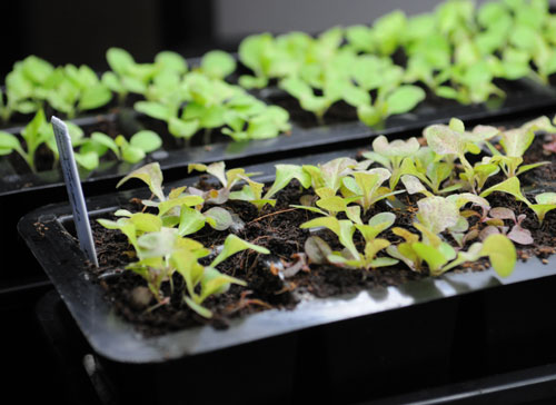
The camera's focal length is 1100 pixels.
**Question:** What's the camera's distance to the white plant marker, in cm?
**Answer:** About 61.1 centimetres

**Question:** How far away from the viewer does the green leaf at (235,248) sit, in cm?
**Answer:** About 59.8 centimetres

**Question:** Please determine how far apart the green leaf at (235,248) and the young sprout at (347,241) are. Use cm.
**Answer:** About 6.5 centimetres

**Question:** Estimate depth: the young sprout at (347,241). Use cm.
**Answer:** About 61.6 centimetres

